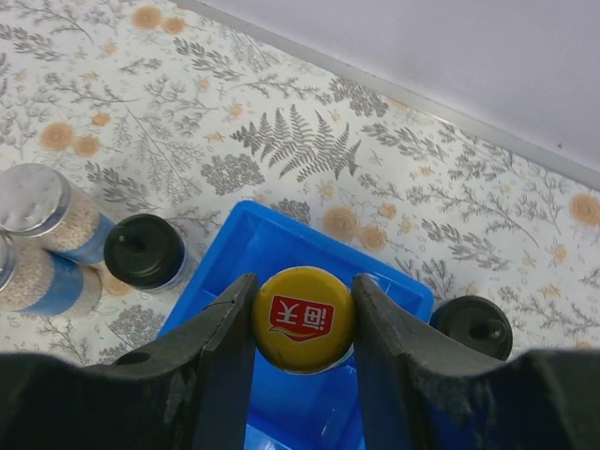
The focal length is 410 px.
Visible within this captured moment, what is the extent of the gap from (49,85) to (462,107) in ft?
1.72

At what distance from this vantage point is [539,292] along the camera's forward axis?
437mm

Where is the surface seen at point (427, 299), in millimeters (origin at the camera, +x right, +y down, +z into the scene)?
(111, 65, 350)

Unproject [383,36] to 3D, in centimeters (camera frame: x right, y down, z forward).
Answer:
(9.7, -21.8, 46.7)

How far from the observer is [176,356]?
7.4cm

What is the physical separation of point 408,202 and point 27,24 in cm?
55.4

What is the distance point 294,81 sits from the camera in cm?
52.1

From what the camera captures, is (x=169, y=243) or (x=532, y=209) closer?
(x=169, y=243)

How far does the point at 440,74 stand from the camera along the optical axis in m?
0.48

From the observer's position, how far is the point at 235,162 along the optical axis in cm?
48.5

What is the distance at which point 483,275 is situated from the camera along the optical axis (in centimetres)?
44.3

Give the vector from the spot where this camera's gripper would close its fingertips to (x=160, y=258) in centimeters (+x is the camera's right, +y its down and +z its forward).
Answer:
(-11.7, 0.8, 18.7)

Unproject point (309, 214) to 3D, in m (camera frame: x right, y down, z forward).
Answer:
(0.011, -0.012, 0.465)

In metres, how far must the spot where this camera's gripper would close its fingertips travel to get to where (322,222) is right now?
0.32

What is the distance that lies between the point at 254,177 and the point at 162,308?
178 millimetres

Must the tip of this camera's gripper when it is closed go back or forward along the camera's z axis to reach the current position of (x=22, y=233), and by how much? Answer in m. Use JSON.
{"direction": "forward", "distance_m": 0.158}

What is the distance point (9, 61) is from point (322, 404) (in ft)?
1.88

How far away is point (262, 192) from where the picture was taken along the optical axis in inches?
18.63

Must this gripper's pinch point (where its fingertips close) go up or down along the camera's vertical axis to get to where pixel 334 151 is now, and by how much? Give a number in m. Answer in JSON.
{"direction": "up", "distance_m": 0.109}

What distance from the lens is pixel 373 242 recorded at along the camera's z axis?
17.92 inches

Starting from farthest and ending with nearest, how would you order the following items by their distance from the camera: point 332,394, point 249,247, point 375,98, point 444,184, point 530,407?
point 375,98, point 444,184, point 249,247, point 332,394, point 530,407

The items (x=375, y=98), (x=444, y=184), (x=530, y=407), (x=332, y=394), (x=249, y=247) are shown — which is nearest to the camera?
(x=530, y=407)

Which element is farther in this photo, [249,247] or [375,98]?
[375,98]

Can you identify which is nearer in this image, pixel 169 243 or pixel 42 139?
pixel 169 243

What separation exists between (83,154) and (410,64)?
40.6cm

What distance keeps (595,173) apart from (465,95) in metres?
0.19

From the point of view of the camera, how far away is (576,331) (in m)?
0.42
